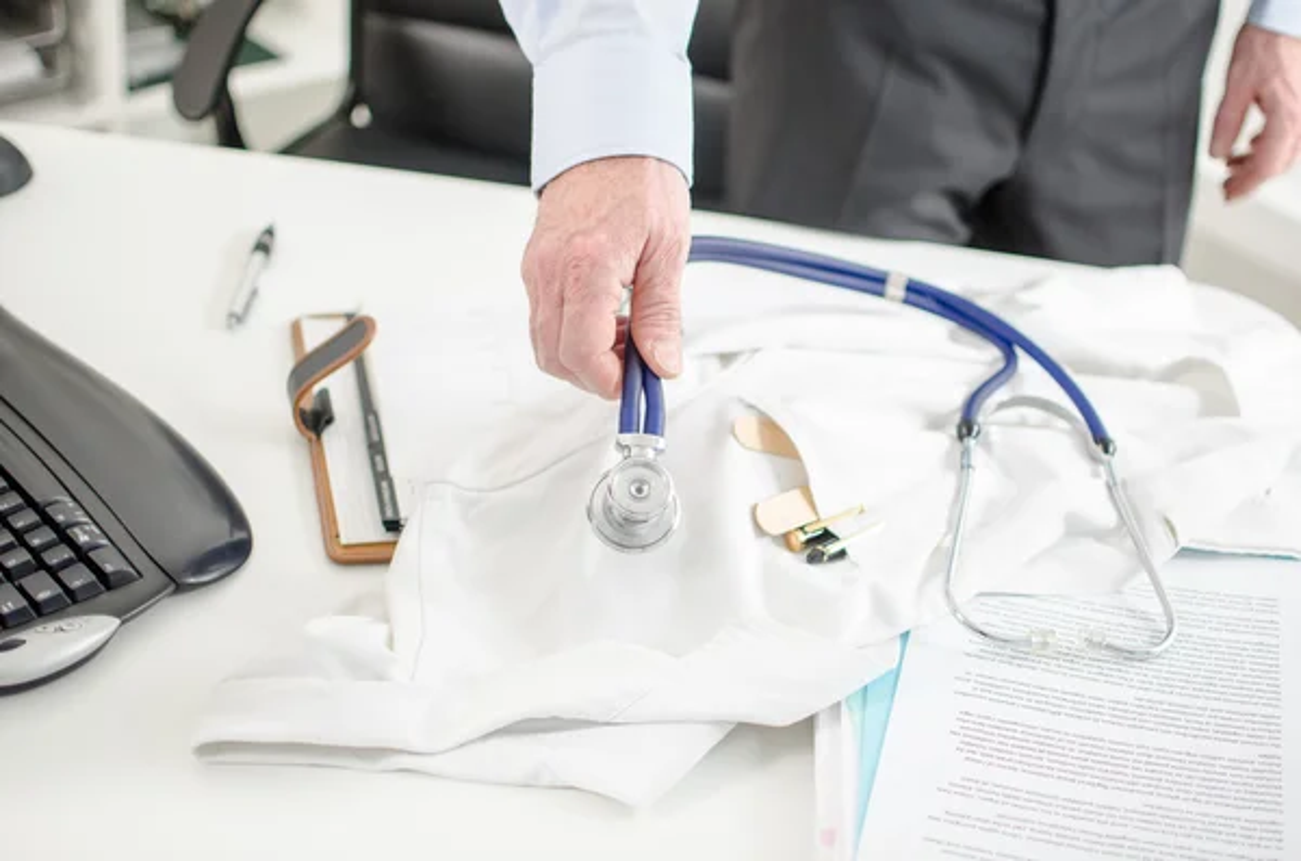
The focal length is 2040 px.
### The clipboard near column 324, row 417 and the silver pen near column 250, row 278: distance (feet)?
0.6

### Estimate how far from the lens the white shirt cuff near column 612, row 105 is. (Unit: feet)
4.3

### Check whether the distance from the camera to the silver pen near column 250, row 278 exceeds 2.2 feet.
Yes

